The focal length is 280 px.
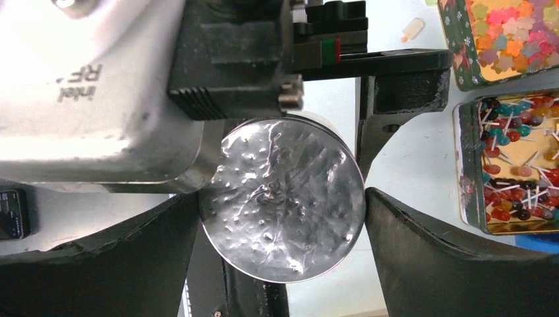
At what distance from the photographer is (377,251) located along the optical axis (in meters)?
0.125

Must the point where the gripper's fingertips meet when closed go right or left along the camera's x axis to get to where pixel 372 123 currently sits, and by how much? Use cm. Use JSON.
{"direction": "right", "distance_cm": 3.8}

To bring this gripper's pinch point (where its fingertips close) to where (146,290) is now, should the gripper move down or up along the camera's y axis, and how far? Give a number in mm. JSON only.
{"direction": "down", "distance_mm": 25}

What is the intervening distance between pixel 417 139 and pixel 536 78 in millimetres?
176

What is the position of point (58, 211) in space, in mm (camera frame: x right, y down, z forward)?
(-350, 81, 439)

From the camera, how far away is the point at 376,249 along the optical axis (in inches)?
5.03

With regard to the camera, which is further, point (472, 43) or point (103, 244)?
point (472, 43)

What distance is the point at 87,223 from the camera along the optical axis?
436 mm

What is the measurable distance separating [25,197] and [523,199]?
0.729 meters

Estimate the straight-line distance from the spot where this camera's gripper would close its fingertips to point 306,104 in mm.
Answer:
277

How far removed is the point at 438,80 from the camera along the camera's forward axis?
0.262 ft

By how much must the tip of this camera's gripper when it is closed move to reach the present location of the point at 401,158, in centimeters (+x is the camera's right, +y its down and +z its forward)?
(16.9, -1.8, 24.9)

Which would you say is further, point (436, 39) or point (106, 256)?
point (436, 39)

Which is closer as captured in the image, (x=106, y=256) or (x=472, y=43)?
(x=106, y=256)

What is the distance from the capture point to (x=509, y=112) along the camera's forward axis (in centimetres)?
37.0

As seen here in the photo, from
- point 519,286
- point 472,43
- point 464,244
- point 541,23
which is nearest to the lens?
point 519,286

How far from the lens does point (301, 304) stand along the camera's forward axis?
0.418 meters

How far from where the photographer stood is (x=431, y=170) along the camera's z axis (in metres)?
0.396

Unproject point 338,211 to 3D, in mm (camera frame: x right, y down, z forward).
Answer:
(27, 25, 134)

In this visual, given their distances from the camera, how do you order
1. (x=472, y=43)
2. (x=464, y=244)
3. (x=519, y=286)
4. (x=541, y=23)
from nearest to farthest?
(x=519, y=286)
(x=464, y=244)
(x=472, y=43)
(x=541, y=23)

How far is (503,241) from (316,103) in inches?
12.72

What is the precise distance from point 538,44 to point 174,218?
1.596 ft

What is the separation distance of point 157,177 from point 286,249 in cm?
10.4

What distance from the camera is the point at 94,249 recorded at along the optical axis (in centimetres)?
7.4

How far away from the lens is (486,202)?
0.374 m

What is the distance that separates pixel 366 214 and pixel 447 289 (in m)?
0.069

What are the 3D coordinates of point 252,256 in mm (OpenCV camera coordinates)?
(-15, 49, 143)
